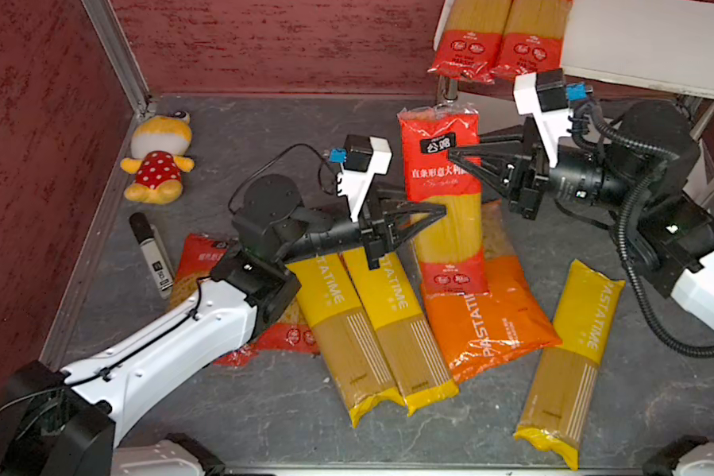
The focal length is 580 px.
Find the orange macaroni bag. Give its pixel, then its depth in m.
(505, 320), 0.883 m
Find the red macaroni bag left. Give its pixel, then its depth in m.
(291, 333), 0.870 m
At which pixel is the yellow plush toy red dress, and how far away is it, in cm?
(159, 161), 104.4 cm
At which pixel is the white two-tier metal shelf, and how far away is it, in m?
(690, 52), 1.327 m
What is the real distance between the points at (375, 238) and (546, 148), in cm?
20.6
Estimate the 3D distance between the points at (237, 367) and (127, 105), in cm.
67.3
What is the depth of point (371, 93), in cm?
126.4
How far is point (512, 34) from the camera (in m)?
0.803
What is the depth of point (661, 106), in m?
0.535
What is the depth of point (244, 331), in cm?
57.7
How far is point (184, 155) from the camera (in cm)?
108.5
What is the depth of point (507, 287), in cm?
91.4
